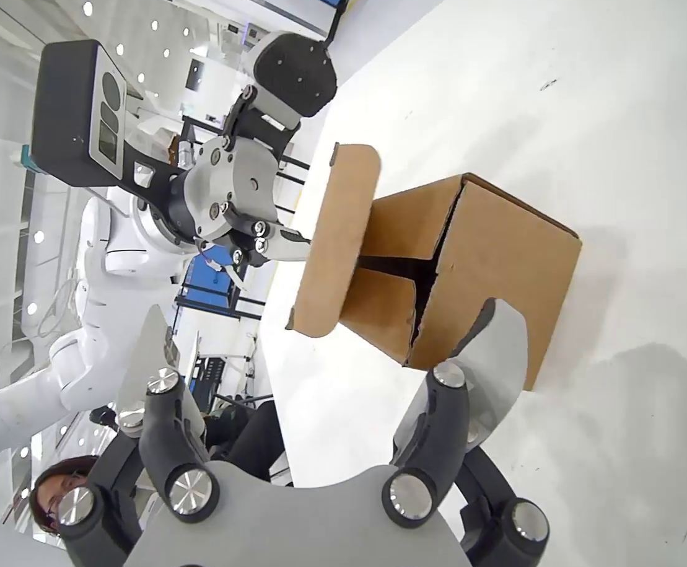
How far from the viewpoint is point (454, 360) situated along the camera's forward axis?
3.49 inches

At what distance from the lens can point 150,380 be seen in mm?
83

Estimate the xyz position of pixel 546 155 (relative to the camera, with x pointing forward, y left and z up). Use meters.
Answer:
(0.177, -0.118, 0.075)

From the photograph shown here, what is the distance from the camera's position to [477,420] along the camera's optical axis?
0.080 m

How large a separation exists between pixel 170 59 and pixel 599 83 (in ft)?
18.749

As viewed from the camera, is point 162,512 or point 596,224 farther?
point 596,224

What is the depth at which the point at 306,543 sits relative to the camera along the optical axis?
0.161 ft

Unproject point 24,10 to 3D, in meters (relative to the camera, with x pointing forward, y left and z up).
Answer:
(2.293, 3.076, 2.681)

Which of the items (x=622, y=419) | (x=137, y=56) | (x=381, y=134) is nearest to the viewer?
(x=622, y=419)

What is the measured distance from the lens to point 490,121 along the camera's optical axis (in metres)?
0.225

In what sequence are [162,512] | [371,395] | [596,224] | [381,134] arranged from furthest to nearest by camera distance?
[381,134], [371,395], [596,224], [162,512]

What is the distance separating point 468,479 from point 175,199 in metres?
0.241

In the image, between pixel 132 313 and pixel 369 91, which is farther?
pixel 369 91

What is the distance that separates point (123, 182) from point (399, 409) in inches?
9.74

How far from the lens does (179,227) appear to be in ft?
0.733

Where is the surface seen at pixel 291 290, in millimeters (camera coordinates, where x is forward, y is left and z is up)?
(607, 112, -18)

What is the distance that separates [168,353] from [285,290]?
56.1 centimetres

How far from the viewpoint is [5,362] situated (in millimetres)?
3217

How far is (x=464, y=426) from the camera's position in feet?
0.234

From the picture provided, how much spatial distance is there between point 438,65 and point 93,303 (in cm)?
43.1

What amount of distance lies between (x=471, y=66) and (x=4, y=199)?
4.694m

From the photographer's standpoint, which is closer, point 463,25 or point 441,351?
point 441,351

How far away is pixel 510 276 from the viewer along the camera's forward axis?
137 mm
